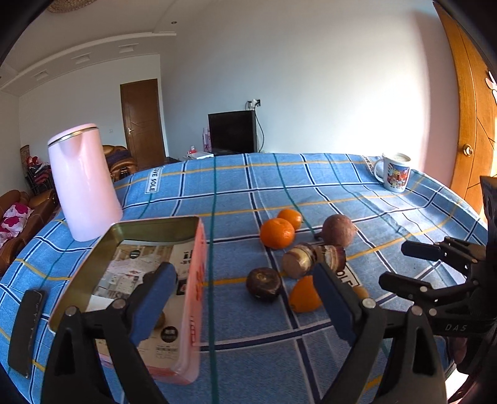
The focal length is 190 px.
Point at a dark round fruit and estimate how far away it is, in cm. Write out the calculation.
Location: (264, 283)
Endpoints: (245, 284), (281, 284)
Apparent size = 281 - 245 = 36 px
Physical size ~ 3.6 cm
Depth = focal length * physical size / apparent size = 190 * 3.6 / 36 = 19.0 cm
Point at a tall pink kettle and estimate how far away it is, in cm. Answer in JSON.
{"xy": [83, 183], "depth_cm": 25.3}
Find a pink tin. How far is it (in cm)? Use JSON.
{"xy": [155, 222], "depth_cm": 25.3}
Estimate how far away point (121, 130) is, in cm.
323.9
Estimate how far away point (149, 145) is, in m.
3.85
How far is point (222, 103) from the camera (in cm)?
201.9
